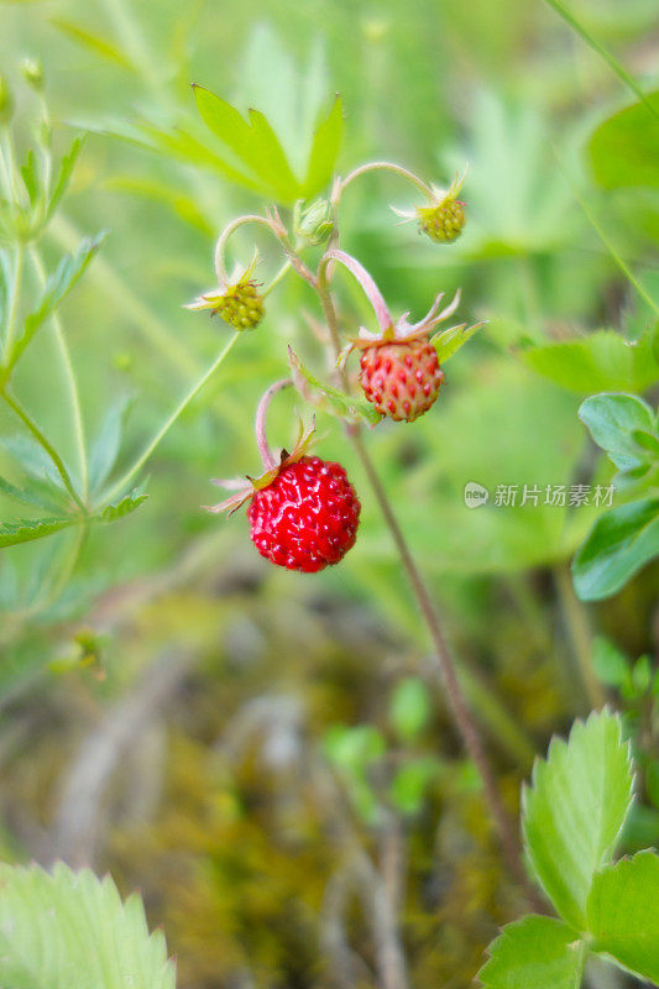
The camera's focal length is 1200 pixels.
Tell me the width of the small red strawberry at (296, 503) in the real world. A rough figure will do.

Best guess: 1 cm.

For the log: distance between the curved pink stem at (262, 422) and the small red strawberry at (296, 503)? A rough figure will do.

Best guess: 1 cm.

